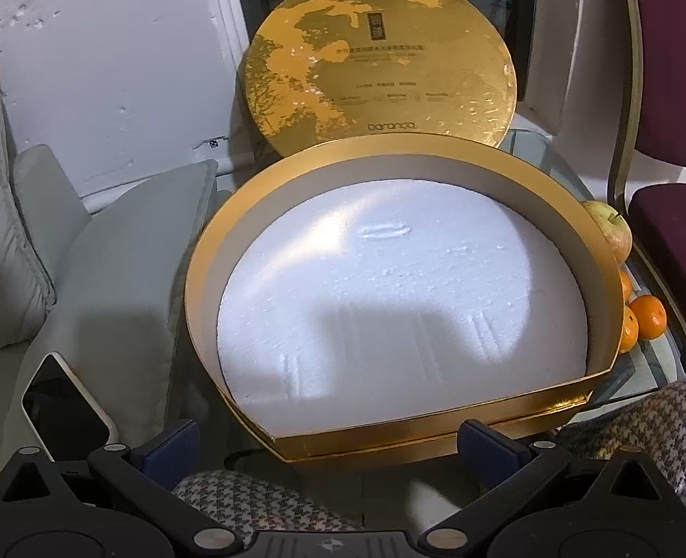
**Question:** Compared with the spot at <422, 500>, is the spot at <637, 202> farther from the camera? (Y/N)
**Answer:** N

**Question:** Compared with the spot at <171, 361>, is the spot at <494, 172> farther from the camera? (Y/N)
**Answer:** Y

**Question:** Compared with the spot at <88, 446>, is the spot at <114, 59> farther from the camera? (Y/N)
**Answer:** Y

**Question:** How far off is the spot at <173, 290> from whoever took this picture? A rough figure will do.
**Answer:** 39 centimetres

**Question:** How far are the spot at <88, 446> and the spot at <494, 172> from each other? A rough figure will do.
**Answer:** 48 centimetres

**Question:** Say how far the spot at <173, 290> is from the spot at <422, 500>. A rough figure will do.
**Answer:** 53 centimetres

